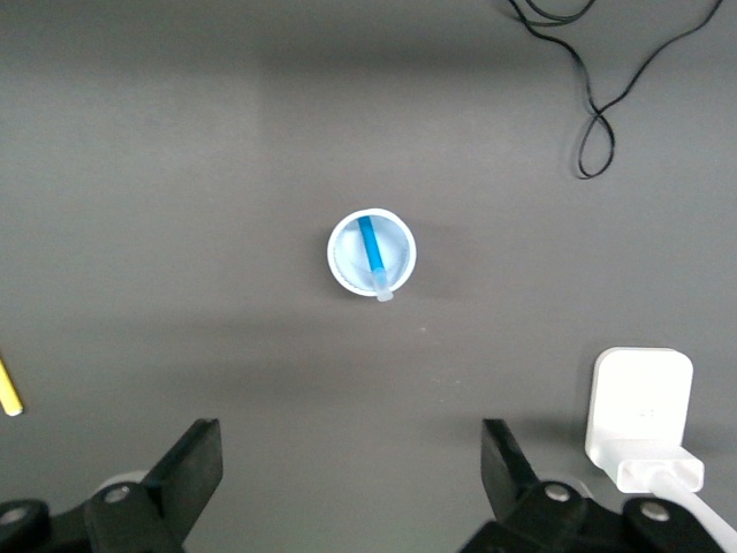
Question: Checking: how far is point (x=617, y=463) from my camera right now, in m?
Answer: 0.536 metres

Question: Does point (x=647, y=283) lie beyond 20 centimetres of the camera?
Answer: Yes

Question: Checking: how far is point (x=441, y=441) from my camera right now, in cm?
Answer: 60.7 centimetres

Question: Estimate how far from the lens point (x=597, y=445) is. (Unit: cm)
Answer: 58.4 centimetres

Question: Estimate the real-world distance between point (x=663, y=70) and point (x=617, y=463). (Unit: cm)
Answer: 46.9 centimetres

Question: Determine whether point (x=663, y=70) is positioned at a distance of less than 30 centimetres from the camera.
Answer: No

